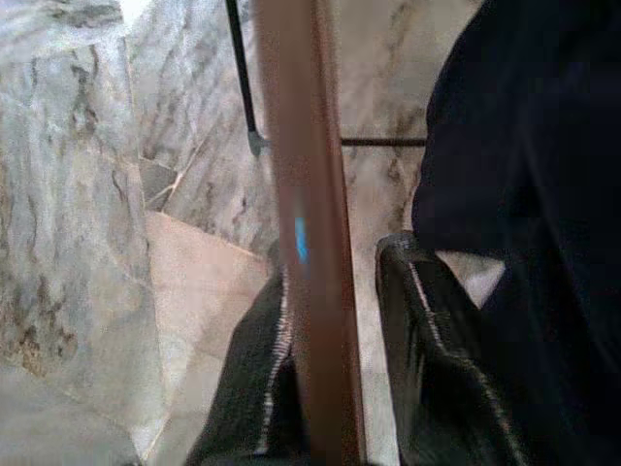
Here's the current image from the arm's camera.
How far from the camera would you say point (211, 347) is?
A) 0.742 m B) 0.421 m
A)
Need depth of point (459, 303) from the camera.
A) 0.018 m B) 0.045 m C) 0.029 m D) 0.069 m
D)
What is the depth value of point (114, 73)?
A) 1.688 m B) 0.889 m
B)
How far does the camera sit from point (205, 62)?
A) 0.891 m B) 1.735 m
A)
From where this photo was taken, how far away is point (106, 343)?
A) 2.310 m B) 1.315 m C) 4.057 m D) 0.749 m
D)
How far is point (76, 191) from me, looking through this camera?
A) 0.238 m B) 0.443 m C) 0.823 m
C)
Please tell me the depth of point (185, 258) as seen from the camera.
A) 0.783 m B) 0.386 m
A)
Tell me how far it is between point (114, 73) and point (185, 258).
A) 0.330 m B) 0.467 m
B)
